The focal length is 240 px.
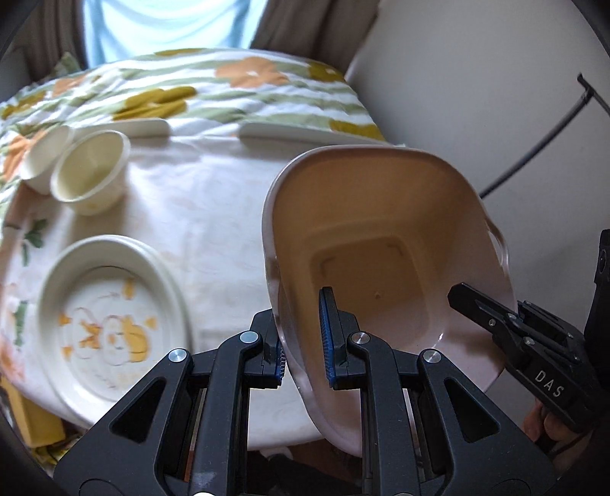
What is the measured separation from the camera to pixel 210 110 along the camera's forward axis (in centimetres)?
58.0

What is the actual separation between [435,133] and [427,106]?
0.116m

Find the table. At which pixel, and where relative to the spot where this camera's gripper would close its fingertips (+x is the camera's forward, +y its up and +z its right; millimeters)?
(214, 214), offset (123, 57, -104)

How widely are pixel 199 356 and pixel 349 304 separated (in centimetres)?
9.6

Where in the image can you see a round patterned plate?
(111,321)

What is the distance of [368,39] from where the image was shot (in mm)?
885

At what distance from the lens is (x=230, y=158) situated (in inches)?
11.74

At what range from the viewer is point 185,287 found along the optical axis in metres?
0.204

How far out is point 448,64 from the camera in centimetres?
54.2

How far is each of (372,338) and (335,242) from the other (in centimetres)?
7.8

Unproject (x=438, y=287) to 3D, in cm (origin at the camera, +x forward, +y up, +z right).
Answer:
(14.3, -3.7, 9.2)

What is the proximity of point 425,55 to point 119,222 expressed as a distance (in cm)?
103.0

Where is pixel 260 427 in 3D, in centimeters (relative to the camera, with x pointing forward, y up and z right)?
(15.8, -17.7, -4.1)

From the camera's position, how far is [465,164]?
1.925 ft

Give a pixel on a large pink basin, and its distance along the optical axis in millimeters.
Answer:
[385, 244], 154 millimeters

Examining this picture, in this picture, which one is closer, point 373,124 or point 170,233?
point 170,233

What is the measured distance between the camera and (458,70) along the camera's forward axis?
20.23 inches

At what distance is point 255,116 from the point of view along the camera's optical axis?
25.55 inches

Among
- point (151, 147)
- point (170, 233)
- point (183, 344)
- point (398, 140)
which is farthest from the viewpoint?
point (398, 140)

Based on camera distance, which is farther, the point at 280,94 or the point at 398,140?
the point at 398,140
